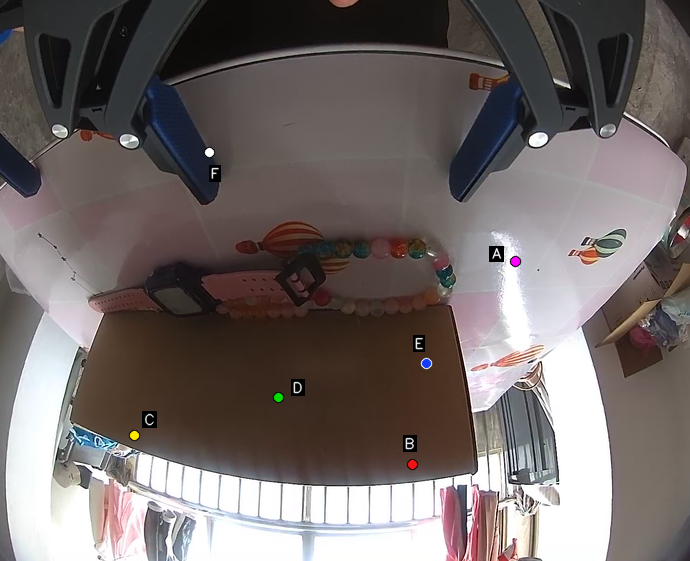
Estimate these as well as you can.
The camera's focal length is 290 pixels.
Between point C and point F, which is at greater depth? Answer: point C
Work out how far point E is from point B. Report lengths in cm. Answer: approximately 7.2cm
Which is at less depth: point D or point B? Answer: point B
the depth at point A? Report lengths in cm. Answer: approximately 18.5cm
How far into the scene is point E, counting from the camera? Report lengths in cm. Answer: approximately 19.1cm
